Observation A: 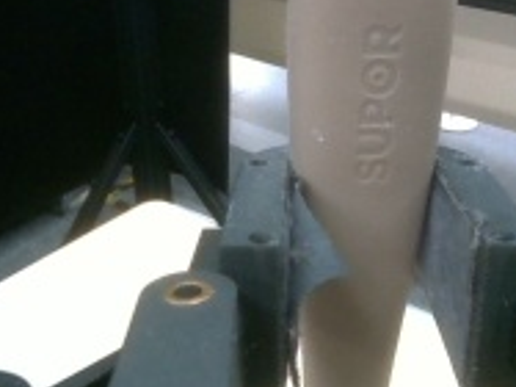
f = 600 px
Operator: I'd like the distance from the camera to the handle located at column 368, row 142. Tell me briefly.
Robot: 8.7 cm.
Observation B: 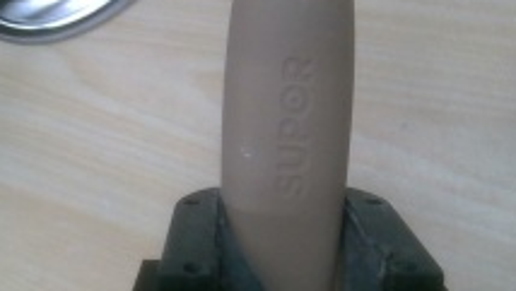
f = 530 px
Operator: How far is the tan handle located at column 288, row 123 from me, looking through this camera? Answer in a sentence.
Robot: I'd say 8.3 cm.
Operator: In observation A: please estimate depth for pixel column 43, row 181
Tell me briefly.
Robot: Around 153.6 cm.
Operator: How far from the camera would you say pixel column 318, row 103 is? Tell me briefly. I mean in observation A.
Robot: Maybe 8.7 cm.
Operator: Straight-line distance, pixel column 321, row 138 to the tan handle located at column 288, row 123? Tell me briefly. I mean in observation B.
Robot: approx 0.6 cm
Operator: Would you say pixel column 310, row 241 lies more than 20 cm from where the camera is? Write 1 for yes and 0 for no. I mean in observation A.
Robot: 0
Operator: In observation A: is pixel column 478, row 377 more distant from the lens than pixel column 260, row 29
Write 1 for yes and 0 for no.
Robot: 0
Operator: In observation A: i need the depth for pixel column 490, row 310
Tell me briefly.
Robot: 7.5 cm or so.
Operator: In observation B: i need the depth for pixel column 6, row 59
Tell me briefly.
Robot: Estimated at 25.1 cm.
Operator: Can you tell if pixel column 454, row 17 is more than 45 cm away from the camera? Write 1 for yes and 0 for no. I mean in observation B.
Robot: 0
